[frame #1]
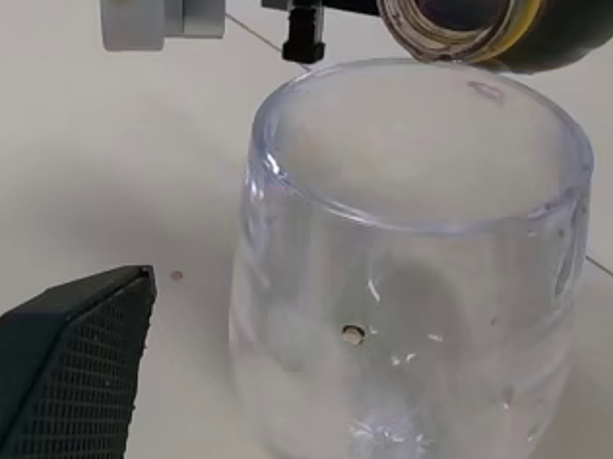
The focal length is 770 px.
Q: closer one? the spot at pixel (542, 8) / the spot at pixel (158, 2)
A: spot at pixel (542, 8)
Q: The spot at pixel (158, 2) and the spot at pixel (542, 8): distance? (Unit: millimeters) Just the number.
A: 99
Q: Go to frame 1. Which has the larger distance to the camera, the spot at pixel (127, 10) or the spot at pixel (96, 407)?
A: spot at pixel (127, 10)
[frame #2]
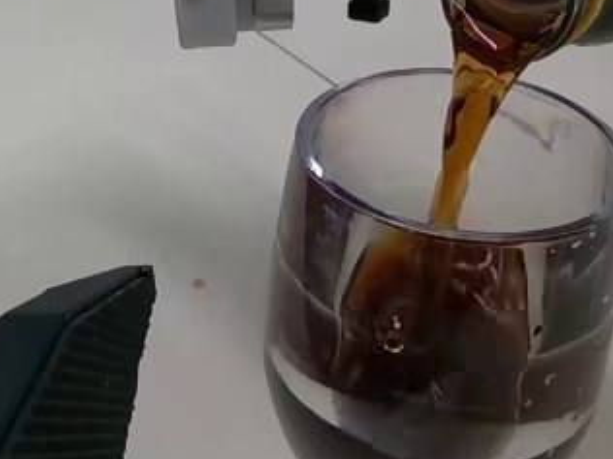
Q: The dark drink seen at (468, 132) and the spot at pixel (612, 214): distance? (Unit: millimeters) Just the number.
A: 34
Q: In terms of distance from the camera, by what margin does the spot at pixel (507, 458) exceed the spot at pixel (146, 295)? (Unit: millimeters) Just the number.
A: 43
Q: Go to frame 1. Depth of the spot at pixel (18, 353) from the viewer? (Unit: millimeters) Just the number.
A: 73
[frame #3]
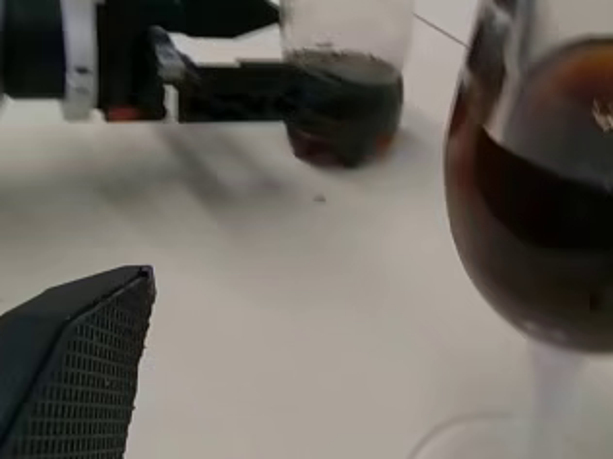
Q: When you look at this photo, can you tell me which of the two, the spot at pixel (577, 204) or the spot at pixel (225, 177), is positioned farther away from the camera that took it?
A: spot at pixel (225, 177)
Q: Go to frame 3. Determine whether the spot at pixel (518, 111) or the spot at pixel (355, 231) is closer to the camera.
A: spot at pixel (518, 111)
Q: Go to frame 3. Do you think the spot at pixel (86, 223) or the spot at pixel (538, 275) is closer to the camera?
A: spot at pixel (538, 275)
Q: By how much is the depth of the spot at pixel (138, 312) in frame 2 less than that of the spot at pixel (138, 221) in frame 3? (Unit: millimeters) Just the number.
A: 252
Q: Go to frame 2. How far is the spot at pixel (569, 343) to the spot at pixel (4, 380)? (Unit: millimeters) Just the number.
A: 104
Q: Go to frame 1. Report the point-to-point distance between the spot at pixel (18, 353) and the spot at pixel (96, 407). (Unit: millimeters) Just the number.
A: 13
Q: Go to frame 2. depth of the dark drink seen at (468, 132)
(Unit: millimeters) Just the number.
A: 155
